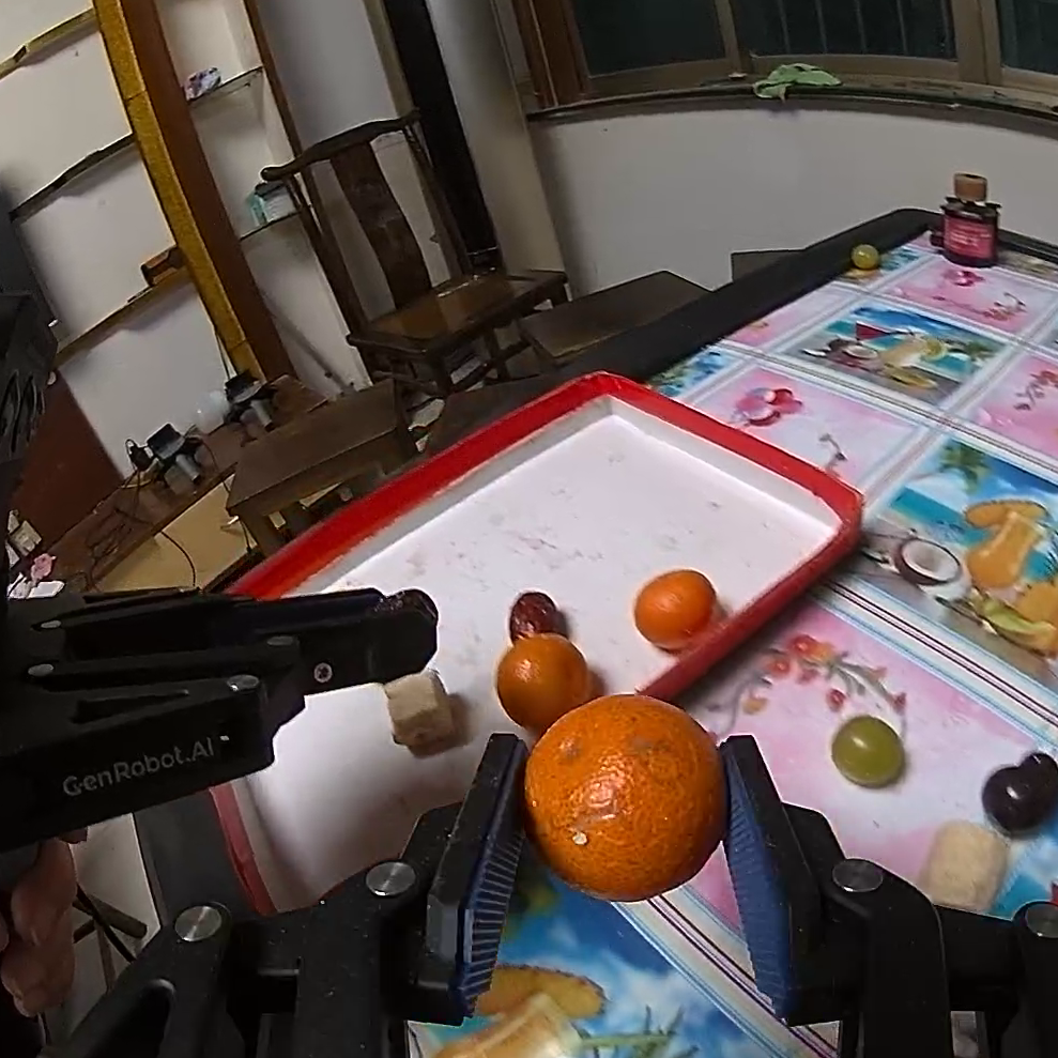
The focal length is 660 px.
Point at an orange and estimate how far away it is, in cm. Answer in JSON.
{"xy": [621, 782], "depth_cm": 10.1}
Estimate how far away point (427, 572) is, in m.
0.339
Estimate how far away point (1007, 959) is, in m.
0.064
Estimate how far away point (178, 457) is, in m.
1.456
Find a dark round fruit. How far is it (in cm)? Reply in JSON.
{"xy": [1018, 796], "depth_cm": 17.9}
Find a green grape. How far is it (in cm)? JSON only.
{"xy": [864, 748], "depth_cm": 21.0}
